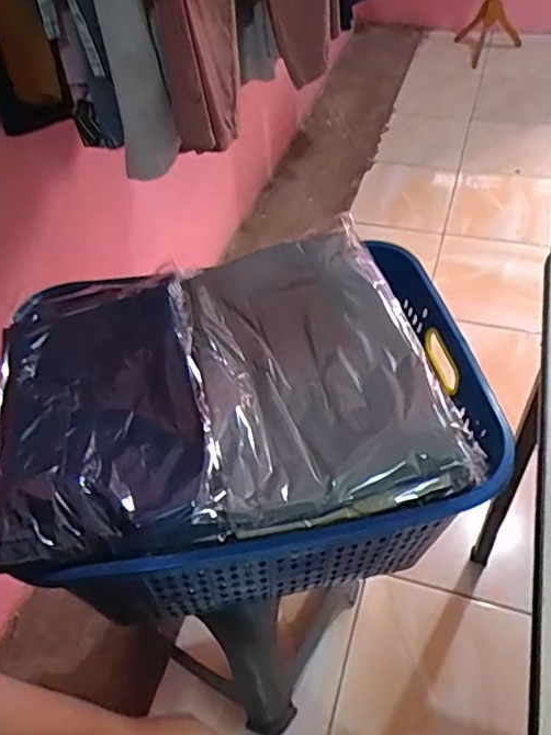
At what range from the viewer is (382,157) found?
2.15m

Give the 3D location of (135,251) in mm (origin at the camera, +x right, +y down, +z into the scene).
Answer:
(-298, -247, 1285)

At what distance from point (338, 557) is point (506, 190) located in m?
1.73

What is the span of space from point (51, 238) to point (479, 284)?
1.33m

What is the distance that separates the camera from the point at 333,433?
61.2 cm

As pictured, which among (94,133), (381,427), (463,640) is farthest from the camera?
(463,640)

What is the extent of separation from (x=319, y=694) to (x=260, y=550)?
80.7 cm

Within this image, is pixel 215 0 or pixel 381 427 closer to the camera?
pixel 381 427

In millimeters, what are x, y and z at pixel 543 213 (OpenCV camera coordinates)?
(870, -501, 1970)

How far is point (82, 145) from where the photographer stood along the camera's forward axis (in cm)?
99.6

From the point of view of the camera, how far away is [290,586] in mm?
756

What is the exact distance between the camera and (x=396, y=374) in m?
0.65

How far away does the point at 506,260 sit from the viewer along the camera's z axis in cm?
191.9

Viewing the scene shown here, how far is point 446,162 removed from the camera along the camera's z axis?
2181 mm

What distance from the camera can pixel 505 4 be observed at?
2.41 m

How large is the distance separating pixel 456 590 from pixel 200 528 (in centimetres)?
88.4

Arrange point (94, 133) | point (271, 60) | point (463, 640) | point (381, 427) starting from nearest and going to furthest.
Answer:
point (381, 427)
point (94, 133)
point (271, 60)
point (463, 640)

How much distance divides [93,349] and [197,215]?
2.034 feet

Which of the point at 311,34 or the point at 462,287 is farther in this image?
the point at 462,287

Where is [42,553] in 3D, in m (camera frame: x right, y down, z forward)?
(-0.216, 0.172, 0.571)

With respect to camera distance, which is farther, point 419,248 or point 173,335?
point 419,248

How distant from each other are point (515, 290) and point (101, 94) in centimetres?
150.1

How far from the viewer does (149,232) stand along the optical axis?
1.24m
